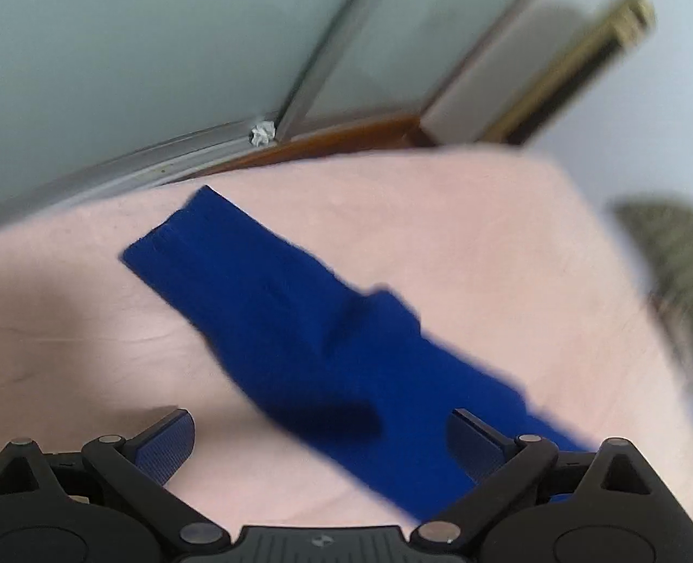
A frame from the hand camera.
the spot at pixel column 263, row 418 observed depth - 158 mm
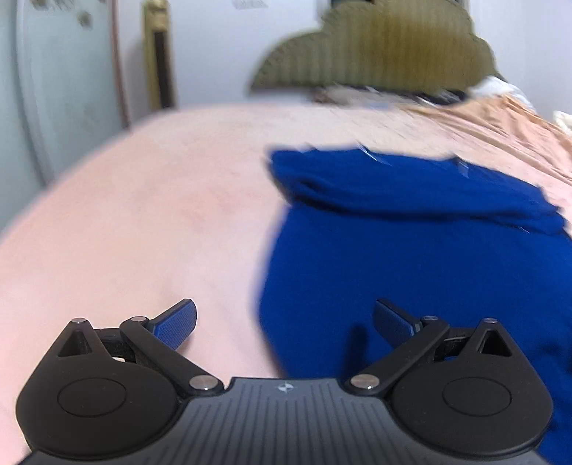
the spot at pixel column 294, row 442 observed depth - 41 mm
